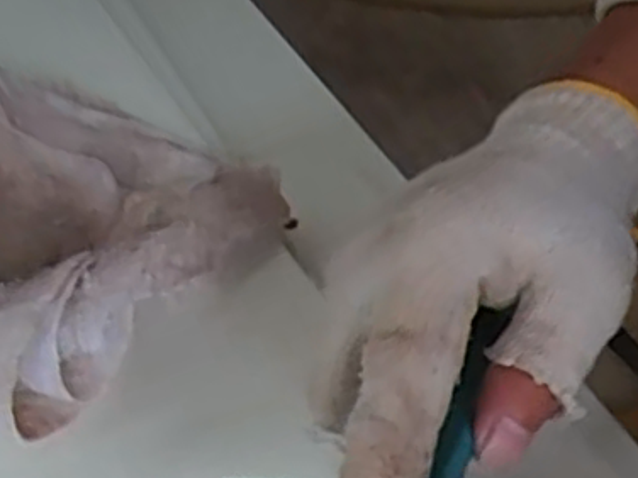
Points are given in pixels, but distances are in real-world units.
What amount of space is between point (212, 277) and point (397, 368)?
13.2 cm

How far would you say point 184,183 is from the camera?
16.38 inches

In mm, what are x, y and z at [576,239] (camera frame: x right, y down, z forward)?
(76, 0, 304)

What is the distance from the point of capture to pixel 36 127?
448mm

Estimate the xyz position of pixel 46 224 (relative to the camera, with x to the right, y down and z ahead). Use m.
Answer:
(-0.111, -0.006, 0.416)

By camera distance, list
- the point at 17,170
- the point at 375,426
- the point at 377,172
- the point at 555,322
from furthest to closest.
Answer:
the point at 377,172
the point at 17,170
the point at 555,322
the point at 375,426

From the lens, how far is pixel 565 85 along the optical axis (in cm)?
35.9

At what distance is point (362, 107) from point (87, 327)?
55.5cm

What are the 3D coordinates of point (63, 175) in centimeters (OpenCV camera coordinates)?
(-10.9, -2.7, 43.5)

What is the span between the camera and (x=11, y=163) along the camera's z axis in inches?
17.05

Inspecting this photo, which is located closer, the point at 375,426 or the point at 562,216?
the point at 375,426

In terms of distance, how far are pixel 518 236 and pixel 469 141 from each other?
53.5 centimetres

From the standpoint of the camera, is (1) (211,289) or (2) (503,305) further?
(1) (211,289)

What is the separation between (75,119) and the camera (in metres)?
0.457

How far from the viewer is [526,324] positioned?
300 mm

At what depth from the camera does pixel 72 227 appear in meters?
0.416

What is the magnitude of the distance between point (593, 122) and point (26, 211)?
0.227 metres

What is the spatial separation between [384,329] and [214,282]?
0.386ft

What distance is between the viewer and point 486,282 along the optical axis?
0.300 metres

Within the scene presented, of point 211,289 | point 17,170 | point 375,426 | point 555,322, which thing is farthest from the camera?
point 17,170

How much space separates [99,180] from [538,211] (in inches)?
8.05

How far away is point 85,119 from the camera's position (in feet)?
1.497
